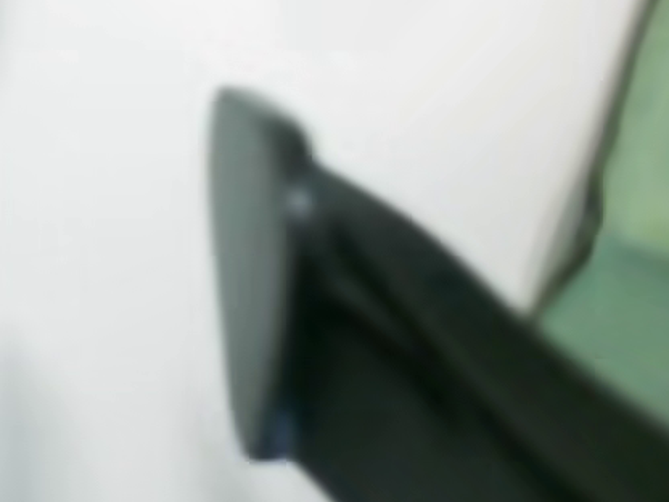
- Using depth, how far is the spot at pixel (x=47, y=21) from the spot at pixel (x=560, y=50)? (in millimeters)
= 187
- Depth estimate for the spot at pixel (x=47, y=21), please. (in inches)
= 7
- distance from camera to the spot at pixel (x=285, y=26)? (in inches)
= 9
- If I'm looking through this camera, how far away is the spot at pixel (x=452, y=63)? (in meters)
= 0.28
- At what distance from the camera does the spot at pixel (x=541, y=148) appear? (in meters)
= 0.32
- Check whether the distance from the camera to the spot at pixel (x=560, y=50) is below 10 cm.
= no
